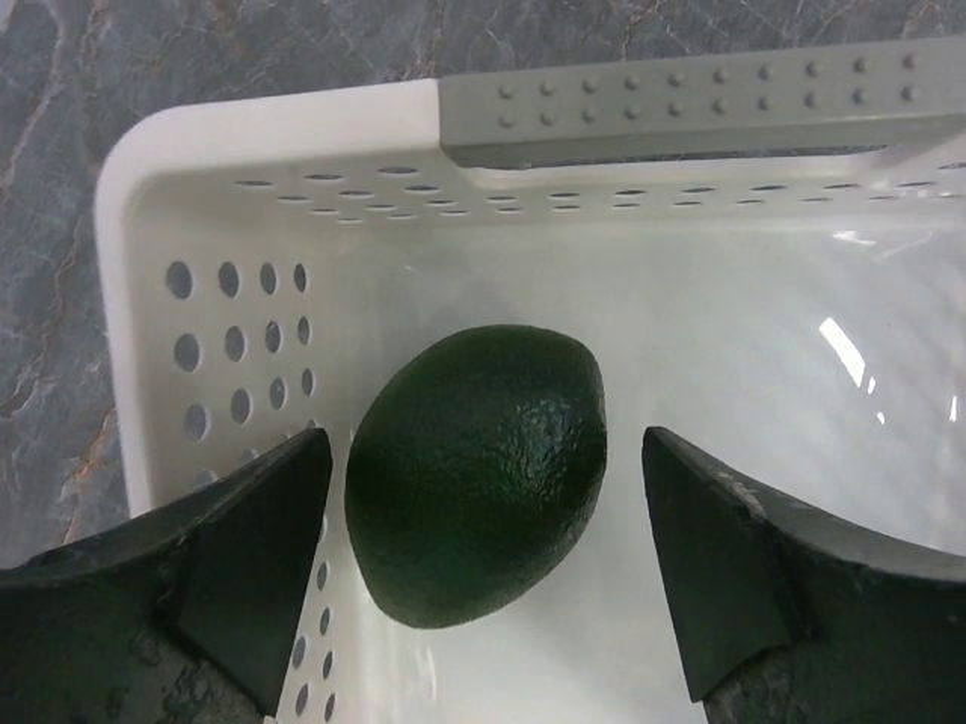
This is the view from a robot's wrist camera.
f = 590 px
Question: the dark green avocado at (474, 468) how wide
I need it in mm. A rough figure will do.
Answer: about 60 mm

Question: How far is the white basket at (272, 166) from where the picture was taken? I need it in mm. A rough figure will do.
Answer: about 101 mm

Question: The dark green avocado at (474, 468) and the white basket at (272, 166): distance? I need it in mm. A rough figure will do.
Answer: about 69 mm

